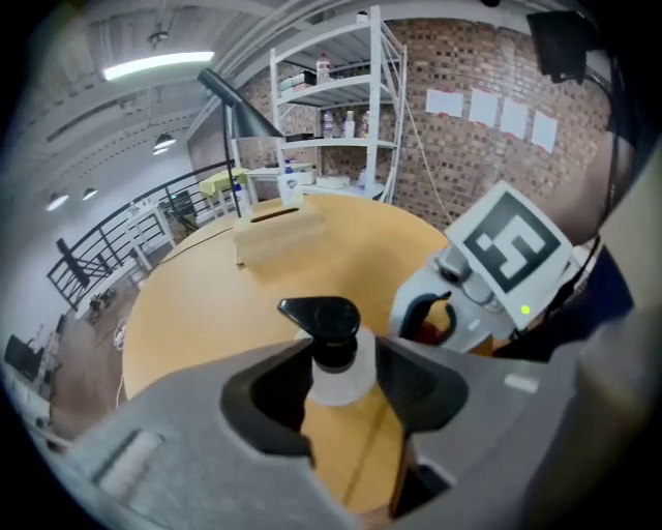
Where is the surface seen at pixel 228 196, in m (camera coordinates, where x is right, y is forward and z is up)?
(-2.356, 2.781, 1.439)

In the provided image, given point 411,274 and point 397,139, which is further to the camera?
point 397,139

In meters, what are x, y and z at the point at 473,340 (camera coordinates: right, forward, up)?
(0.116, 0.101, -0.066)

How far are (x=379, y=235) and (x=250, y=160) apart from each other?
337.5 cm

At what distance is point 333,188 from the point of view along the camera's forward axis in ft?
4.311

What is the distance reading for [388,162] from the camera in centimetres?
132.7

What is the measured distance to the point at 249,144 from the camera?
7.476ft

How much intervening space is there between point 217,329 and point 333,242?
33.1cm

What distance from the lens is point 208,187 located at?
1735 mm

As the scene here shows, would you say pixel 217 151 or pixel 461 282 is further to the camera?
pixel 217 151

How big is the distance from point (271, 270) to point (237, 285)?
82 mm

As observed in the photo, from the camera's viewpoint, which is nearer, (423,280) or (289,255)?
(423,280)

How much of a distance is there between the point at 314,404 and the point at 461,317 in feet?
0.635

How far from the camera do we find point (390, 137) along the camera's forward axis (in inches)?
46.51

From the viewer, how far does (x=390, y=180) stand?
4.372 ft

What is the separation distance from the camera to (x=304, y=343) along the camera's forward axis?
0.329 feet

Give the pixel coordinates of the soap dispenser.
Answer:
(323, 323)

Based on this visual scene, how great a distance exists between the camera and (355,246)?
0.403m
